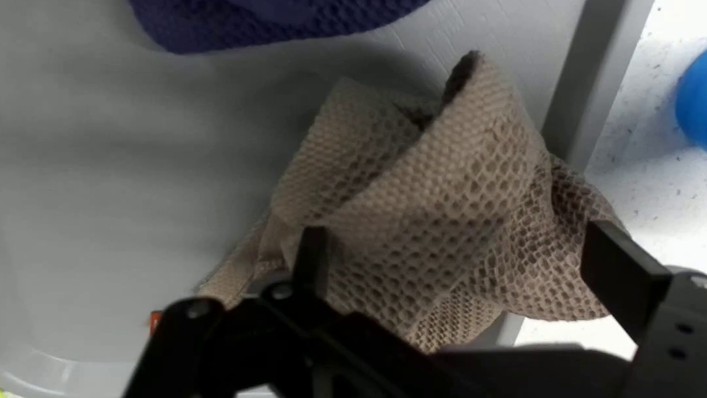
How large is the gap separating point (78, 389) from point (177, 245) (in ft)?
0.376

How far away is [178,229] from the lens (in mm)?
241

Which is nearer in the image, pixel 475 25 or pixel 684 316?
pixel 684 316

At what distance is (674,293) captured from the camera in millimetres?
106

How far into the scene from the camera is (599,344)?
0.321m

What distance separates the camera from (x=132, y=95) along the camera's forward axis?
203 mm

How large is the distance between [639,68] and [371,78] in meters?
0.127

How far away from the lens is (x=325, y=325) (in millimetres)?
95

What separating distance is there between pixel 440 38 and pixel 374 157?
0.232 feet

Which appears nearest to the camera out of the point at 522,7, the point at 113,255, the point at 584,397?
the point at 584,397

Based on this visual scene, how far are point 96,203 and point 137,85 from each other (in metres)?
0.065

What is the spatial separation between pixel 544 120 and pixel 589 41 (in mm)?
40

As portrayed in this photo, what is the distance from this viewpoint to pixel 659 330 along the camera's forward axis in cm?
8.8

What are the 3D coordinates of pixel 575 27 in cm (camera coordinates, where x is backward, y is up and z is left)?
(-20.3, 7.4, -9.6)

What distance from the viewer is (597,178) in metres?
0.249

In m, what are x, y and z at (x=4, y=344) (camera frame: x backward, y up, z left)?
(-0.265, -0.078, 0.189)

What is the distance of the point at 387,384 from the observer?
3.05 inches

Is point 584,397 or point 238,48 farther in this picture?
point 238,48

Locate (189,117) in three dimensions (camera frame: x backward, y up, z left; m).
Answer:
(-0.211, 0.036, 0.072)

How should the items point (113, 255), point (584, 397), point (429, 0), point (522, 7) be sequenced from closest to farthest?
point (584, 397) → point (429, 0) → point (522, 7) → point (113, 255)

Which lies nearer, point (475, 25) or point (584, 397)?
point (584, 397)

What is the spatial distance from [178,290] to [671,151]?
10.69 inches

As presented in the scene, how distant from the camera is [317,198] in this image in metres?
0.174
